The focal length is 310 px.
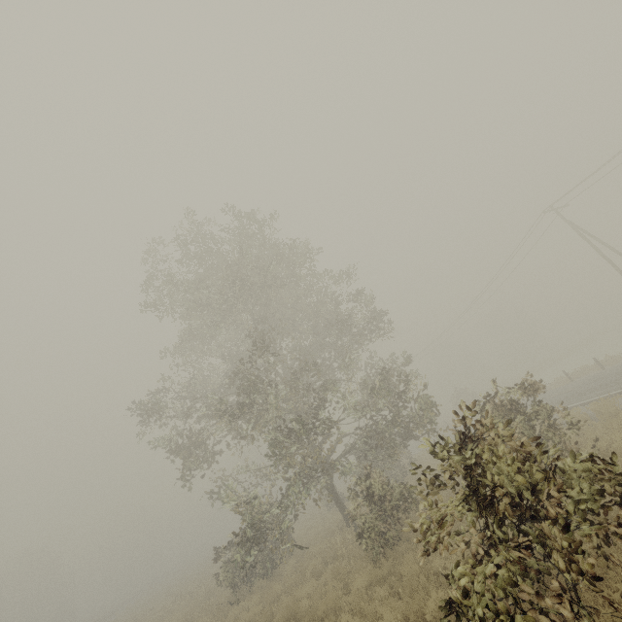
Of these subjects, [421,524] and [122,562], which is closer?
[421,524]

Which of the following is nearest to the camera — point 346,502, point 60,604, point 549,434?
point 549,434

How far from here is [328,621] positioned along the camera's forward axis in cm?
726

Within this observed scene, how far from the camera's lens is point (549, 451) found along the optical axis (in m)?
4.46

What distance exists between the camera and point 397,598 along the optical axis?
777 centimetres

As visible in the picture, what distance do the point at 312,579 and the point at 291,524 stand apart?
88.7 inches

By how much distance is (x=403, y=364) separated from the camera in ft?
64.0

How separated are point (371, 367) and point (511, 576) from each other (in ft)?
59.0

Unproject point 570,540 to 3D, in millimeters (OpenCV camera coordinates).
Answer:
(2844, 2515, 3402)

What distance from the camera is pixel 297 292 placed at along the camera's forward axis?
2027cm

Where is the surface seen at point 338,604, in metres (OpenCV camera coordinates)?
(0.76, 8.02, 8.51)

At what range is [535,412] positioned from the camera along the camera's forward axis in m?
9.70

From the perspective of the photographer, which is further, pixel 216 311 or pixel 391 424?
pixel 216 311

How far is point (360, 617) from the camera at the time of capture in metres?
7.84

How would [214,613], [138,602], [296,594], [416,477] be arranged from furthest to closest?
[138,602] > [416,477] > [214,613] > [296,594]

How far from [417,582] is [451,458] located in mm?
4853

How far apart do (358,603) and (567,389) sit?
20.6 metres

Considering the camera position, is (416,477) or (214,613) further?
(416,477)
